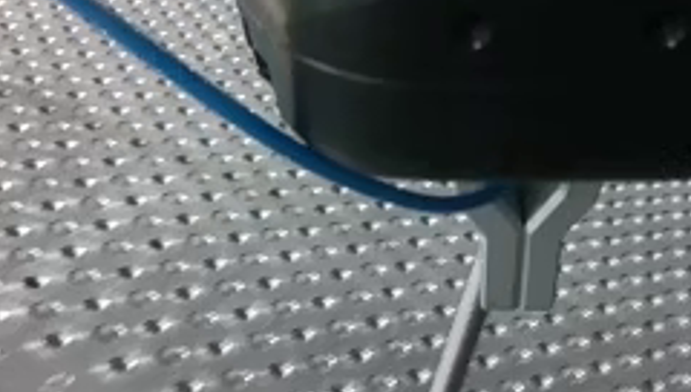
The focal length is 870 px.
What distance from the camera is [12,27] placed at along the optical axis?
446 millimetres

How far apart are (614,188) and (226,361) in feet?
0.827

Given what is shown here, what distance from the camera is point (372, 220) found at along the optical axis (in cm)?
36.1

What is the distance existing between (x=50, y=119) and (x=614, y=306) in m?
0.242

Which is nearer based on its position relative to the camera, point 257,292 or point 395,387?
point 395,387

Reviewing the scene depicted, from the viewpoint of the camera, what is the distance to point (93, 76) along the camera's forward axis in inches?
16.50

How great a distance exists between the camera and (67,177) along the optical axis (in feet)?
1.124

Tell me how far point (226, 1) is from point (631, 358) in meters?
0.338

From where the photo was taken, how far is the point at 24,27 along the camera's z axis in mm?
448

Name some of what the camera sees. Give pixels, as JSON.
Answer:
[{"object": "blue cable", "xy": [119, 41]}, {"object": "forked metal clip", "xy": [522, 249]}]

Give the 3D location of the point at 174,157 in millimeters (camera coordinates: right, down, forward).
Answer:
(-70, -16, 372)

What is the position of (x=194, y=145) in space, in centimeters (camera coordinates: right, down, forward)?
(-6.4, -2.1, 38.4)

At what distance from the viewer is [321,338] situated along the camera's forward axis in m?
0.289

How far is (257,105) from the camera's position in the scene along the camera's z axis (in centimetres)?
43.2

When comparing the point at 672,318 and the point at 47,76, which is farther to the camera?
the point at 47,76

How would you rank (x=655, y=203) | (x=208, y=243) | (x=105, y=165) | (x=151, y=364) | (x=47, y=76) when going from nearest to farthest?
1. (x=151, y=364)
2. (x=208, y=243)
3. (x=105, y=165)
4. (x=47, y=76)
5. (x=655, y=203)

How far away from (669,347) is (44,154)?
0.252 meters

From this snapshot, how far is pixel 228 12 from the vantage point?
0.528 m
